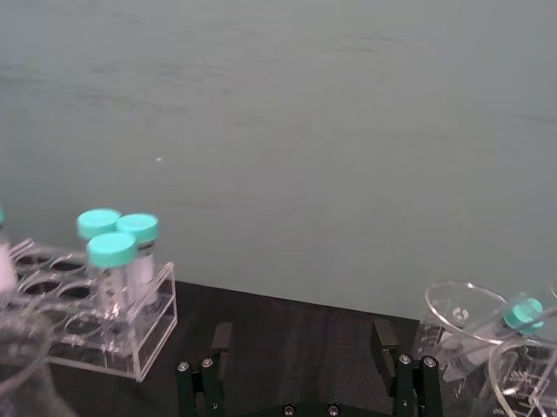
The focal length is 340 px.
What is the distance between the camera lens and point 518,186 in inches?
23.44

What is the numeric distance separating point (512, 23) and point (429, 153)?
0.216 meters

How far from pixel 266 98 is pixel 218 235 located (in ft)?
0.969

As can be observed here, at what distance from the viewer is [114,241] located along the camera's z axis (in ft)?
0.868

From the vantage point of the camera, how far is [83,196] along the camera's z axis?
0.721m

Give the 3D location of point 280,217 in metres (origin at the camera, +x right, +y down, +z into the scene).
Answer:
(0.005, 0.016, 0.679)

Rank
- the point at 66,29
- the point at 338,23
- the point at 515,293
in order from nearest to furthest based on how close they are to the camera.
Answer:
the point at 338,23 < the point at 66,29 < the point at 515,293

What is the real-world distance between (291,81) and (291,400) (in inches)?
18.54

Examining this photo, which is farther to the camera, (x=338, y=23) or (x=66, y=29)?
(x=66, y=29)

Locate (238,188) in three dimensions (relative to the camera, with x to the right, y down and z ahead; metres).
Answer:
(-0.076, -0.041, 0.663)

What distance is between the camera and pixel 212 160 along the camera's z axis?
2.124ft

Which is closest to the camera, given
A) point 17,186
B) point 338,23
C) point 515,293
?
point 338,23

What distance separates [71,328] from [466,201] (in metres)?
0.624

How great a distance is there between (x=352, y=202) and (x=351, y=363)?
14.08 inches

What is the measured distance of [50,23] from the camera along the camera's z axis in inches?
23.01

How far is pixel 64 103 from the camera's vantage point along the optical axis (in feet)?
2.103

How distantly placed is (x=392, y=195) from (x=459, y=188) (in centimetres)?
11.5

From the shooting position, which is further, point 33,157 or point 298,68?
point 33,157

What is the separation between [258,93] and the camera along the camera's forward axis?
1.924 ft

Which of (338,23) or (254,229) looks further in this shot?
(254,229)

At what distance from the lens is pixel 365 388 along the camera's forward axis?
31.7cm

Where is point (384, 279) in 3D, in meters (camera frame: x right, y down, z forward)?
(0.219, 0.145, 0.706)

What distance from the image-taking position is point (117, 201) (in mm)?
714
